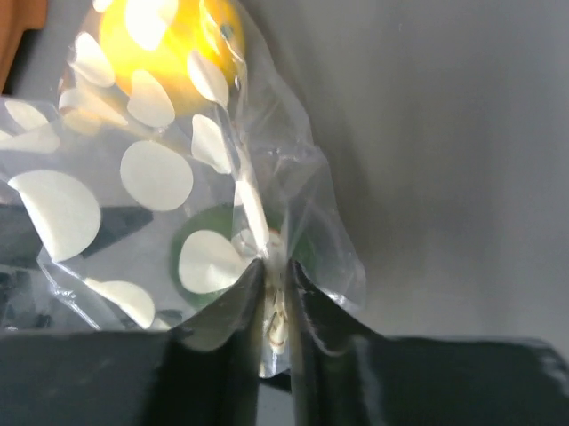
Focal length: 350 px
| distance camera to the yellow fruit | 17 centimetres. |
| the yellow fruit side relative to gripper (left/right) | Left. |
